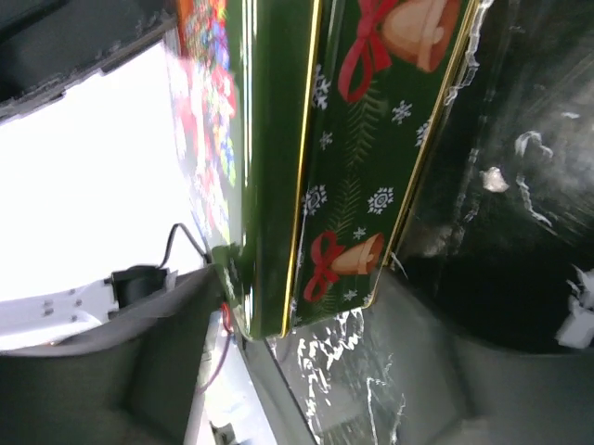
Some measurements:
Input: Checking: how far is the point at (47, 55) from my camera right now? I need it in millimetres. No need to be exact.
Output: 137 mm
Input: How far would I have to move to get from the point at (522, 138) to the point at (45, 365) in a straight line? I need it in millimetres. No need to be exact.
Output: 107 mm
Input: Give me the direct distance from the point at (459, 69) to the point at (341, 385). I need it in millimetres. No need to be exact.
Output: 190 mm
